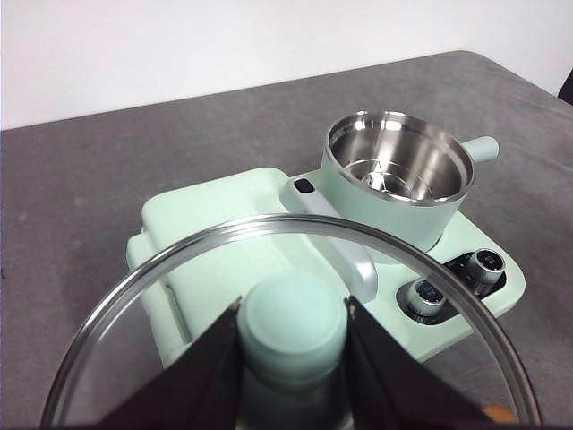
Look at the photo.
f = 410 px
measured depth of the point at (304, 31) (mm): 759
sensor-to-point at (3, 319) distance (mm): 394
straight-line distance the point at (486, 264) to the point at (548, 362) (mm): 128
